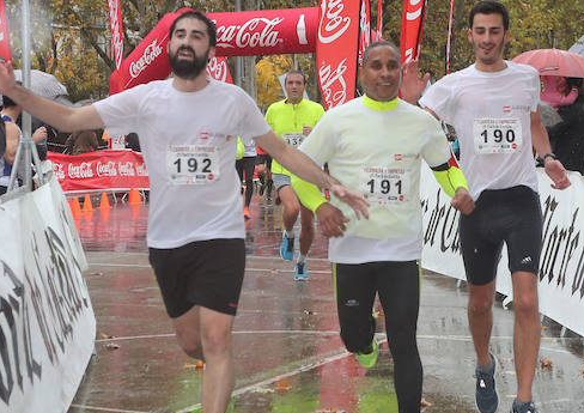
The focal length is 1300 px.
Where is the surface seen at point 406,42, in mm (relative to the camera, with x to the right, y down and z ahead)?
(1625, -2333, 18556)

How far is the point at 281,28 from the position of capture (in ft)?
75.2

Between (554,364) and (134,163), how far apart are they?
58.2 ft

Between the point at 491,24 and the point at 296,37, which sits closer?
the point at 491,24

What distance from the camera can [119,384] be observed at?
26.5 ft

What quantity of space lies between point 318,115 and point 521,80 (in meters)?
7.85

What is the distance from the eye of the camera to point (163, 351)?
30.3ft

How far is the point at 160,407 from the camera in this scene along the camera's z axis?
24.2 feet

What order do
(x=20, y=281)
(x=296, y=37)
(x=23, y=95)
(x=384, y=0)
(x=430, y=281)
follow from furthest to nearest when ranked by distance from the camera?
(x=384, y=0) > (x=296, y=37) > (x=430, y=281) > (x=20, y=281) > (x=23, y=95)

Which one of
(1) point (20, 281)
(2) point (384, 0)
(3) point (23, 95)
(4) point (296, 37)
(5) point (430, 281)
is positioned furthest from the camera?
(2) point (384, 0)

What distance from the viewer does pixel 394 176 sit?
623 centimetres

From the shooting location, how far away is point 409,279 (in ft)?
20.2

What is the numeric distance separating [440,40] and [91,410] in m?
42.7

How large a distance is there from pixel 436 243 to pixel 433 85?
7.62m

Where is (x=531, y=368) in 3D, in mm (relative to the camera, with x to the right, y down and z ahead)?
(1244, 838, 6785)

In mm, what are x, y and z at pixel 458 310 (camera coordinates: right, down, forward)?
(1468, 916, 11487)

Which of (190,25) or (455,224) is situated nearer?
(190,25)

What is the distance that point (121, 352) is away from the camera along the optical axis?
9.24 meters

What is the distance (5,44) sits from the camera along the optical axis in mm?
11668

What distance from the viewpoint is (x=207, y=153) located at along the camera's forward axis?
594 centimetres

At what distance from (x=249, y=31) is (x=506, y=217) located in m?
16.6

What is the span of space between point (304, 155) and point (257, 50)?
1714cm

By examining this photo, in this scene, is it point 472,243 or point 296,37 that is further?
point 296,37
